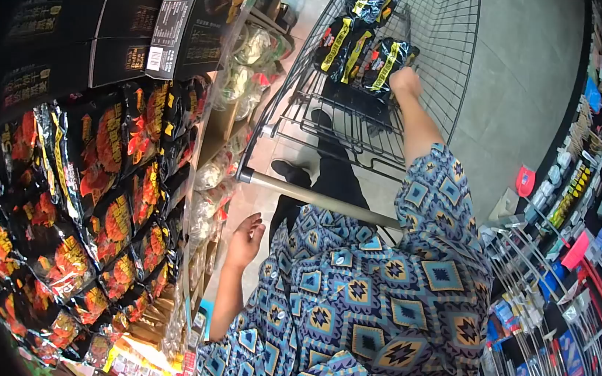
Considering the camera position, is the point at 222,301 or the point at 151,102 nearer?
the point at 151,102

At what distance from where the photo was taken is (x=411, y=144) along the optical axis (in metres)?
0.403

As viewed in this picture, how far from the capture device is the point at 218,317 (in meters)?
0.431

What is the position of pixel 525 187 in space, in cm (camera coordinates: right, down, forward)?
(198.2, 2.9, 126.6)

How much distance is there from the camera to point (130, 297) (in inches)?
20.09

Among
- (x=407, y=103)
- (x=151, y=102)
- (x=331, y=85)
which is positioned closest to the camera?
(x=151, y=102)

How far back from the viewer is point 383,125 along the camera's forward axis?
571 millimetres

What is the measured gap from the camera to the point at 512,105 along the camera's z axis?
1.022m

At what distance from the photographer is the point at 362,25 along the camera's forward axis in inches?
19.25

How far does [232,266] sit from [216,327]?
157 millimetres

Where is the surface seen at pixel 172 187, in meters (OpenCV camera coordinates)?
(-0.344, 0.002, 0.534)

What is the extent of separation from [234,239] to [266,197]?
112.9 cm

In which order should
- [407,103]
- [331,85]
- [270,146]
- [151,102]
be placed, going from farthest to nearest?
[270,146]
[331,85]
[407,103]
[151,102]

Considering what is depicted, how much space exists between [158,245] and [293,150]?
3.259ft

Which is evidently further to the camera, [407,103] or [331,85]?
[331,85]

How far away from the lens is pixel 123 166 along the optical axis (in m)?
0.334

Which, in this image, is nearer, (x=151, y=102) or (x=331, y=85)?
(x=151, y=102)

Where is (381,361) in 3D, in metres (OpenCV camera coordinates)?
(0.064, 0.147, 0.140)

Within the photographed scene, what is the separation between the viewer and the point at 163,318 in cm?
64.8

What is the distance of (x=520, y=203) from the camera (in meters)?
1.390

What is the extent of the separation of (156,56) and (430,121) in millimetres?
533

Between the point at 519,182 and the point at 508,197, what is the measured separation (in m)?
0.186

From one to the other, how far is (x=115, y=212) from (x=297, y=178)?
3.390 ft
